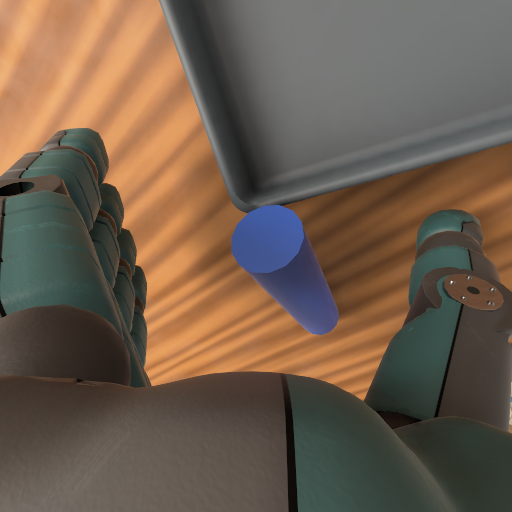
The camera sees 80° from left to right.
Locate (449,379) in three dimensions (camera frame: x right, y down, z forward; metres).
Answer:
(0.051, 0.032, 0.080)

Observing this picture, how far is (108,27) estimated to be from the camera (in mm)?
164

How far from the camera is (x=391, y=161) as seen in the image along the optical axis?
0.404 feet

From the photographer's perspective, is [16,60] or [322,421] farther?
[16,60]

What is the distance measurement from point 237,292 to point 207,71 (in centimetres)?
17.2

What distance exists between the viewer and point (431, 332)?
9.4 cm

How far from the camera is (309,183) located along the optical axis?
0.137 meters

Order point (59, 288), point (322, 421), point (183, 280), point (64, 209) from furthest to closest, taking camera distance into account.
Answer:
point (183, 280), point (64, 209), point (59, 288), point (322, 421)

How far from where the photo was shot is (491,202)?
0.190m

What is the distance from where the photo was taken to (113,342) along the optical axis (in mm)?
54

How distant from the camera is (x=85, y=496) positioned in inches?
1.03

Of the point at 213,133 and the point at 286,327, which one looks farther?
the point at 286,327

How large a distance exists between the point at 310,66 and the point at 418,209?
116mm

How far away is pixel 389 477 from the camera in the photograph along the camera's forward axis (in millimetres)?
27

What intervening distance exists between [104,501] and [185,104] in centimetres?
19.3

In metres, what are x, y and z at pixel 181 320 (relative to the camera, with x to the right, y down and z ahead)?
(-0.072, 0.062, 0.295)

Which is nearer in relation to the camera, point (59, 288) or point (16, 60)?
point (59, 288)

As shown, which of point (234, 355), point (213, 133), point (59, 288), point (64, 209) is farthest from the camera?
point (234, 355)

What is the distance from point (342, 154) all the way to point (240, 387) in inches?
5.39

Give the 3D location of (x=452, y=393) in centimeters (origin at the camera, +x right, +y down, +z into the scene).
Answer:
(5.0, 3.5, 7.7)

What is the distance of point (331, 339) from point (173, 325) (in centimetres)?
15.3

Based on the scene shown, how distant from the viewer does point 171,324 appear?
30.0 centimetres

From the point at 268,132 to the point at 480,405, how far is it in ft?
0.438
